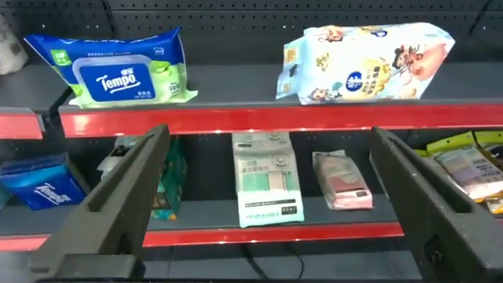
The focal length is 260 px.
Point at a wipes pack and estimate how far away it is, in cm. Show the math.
Position in the image: (371, 62)
Edge pixels: (283, 66), (443, 60)
Span in the image = √((443 - 283)² + (66 - 60)²) = 160 px
True span ≈ 23.3 cm
Distance = focal length × true span / span in the image = 260 × 23.3 / 160 = 37.9 cm
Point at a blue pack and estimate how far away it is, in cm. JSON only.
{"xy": [42, 180], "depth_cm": 71.2}
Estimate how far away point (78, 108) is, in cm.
40.1
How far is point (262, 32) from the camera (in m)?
0.618
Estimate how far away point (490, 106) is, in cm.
40.8
